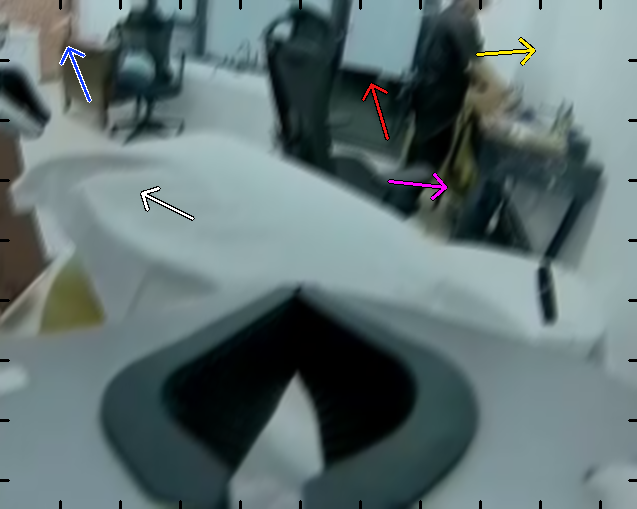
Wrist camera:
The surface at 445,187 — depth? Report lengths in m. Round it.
Roughly 2.1 m
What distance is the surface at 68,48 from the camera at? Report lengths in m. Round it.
Roughly 2.0 m
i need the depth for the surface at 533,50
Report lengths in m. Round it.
Roughly 1.5 m
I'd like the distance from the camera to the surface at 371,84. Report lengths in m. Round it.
Roughly 2.6 m
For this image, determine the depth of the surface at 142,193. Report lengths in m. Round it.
Roughly 0.3 m
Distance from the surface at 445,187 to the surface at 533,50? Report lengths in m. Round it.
Roughly 1.1 m
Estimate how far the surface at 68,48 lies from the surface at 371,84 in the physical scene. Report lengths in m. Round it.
Roughly 3.0 m
